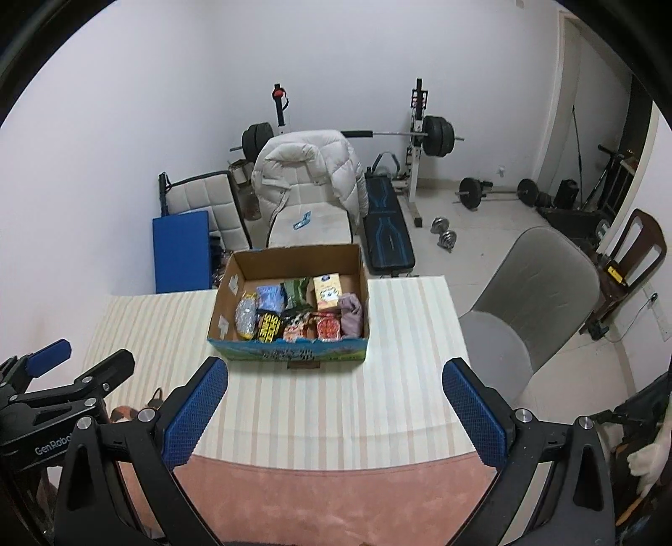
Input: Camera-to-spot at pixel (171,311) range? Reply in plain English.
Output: Close to 0.669 m.
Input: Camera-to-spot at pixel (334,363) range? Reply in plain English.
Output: Close to 0.549 m.
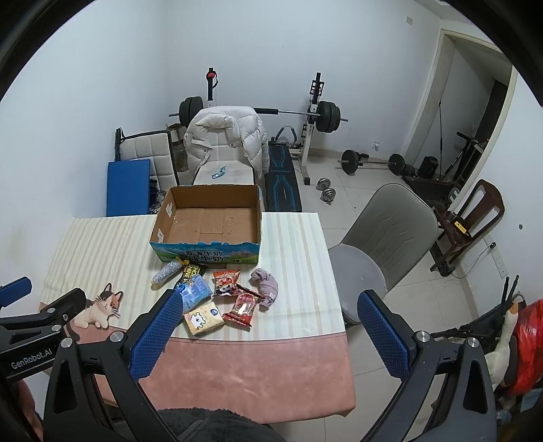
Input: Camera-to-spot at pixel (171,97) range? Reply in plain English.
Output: Close to 1.692 m.
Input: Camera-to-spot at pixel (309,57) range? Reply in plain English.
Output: Close to 1.498 m.
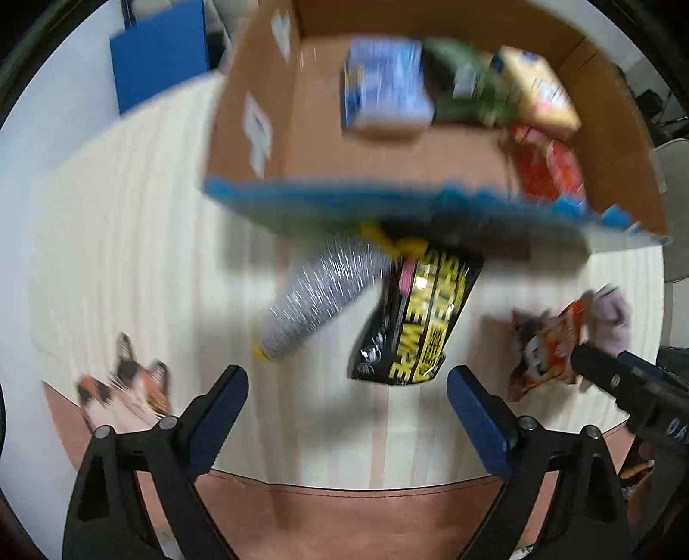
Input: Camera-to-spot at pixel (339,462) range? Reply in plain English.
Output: Close to 0.188 m.
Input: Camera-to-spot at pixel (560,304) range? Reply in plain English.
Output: Close to 0.179 m.
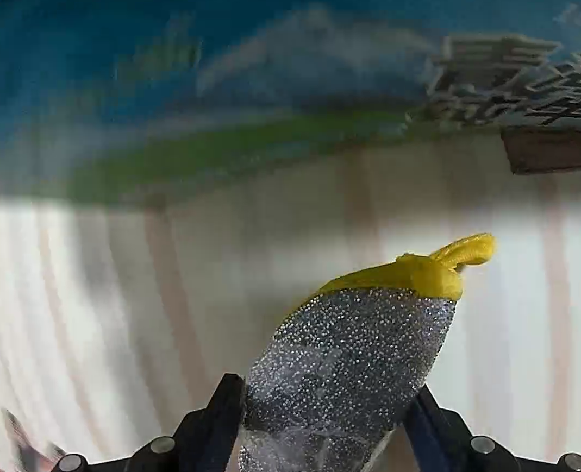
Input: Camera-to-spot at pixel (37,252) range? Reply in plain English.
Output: Close to 0.170 m.
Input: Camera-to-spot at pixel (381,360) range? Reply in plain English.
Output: Close to 0.081 m.
